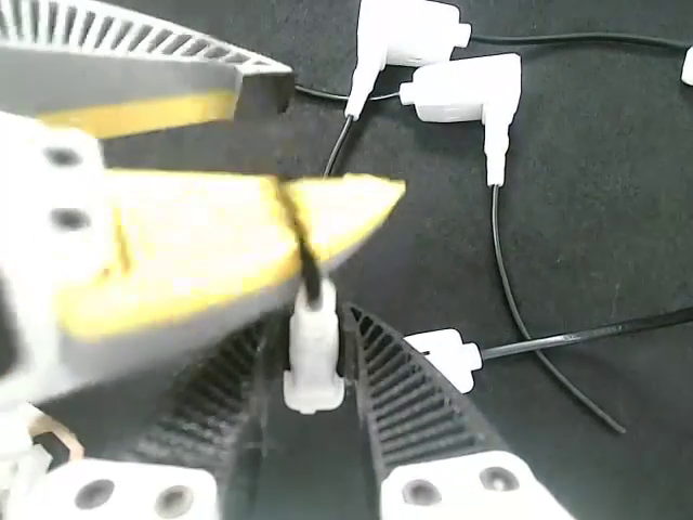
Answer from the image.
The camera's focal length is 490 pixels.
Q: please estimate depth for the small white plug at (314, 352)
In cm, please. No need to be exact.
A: ~12 cm.
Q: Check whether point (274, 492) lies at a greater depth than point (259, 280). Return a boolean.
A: True
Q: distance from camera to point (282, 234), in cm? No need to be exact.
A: ~9 cm.
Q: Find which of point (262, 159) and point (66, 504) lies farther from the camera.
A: Point (262, 159).
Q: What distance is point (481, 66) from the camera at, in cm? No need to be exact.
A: ~23 cm.
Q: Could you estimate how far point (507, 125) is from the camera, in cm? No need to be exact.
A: ~23 cm.
